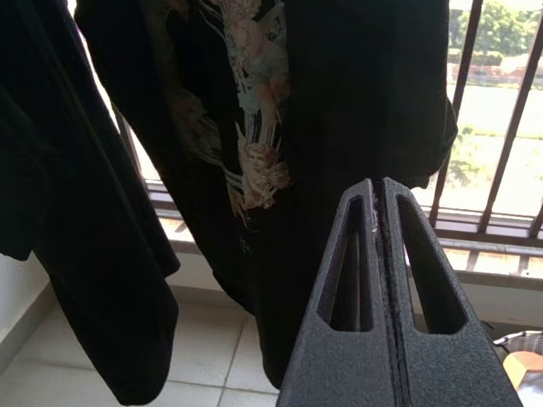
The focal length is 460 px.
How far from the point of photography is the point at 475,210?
3.828 ft

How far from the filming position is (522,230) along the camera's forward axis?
3.708 feet

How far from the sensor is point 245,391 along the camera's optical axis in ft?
4.159

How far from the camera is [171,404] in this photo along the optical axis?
126.5 cm

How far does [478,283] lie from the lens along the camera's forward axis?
1139mm

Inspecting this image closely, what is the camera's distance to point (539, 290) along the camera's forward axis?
1106mm

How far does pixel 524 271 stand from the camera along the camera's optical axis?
110.1 centimetres

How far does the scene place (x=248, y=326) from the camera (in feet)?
4.623

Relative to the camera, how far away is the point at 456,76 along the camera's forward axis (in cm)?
94.6

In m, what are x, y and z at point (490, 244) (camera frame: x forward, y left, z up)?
(1.155, -0.578, -0.108)
